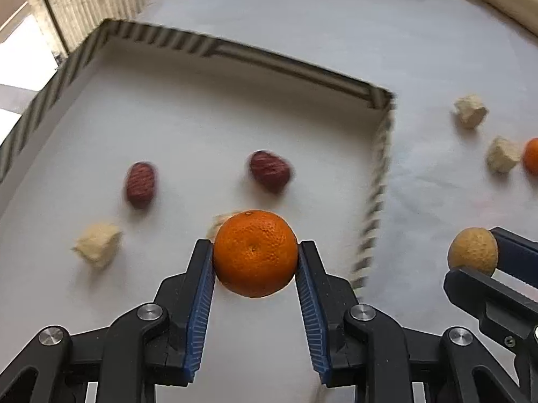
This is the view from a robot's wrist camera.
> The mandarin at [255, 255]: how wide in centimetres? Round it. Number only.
3
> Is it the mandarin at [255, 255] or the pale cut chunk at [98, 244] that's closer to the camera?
mandarin
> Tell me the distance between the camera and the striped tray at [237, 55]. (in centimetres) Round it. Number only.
22
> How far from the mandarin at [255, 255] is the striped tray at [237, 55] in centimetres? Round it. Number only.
15
